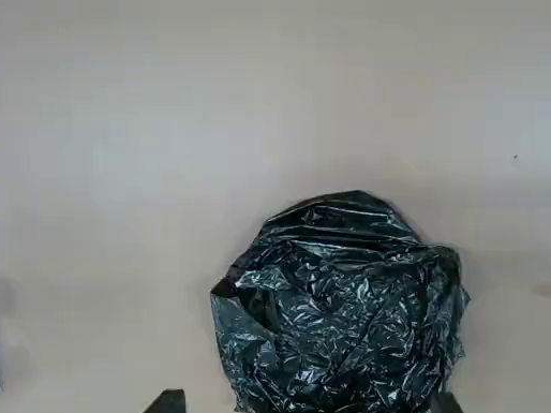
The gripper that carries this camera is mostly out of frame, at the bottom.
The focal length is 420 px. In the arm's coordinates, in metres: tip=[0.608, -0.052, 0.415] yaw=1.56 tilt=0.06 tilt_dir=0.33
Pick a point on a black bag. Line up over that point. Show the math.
Black bag: at (337, 313)
Where the gripper would land: (325, 249)
Error right in the picture ≈ 0.014 m
Error up in the picture ≈ -0.092 m
Picture right, in the arm's axes = (cos(yaw), sin(yaw)) = (cos(1.56), sin(1.56)) = (0.011, 1.000)
Picture up, in the arm's axes = (-sin(yaw), cos(yaw)) = (-1.000, 0.011)
Move = error right × picture right + error up × picture up = 0.014 × (0.011, 1.000) + (-0.092) × (-1.000, 0.011) = (0.092, 0.013) m
Target = tip + move = (0.608, -0.052) + (0.092, 0.013) = (0.700, -0.039) m
Length of the move = √(0.092² + 0.013²) = 0.093 m
Lined up before the move (within 0.02 m)? 0.093 ≥ 0.02, so no
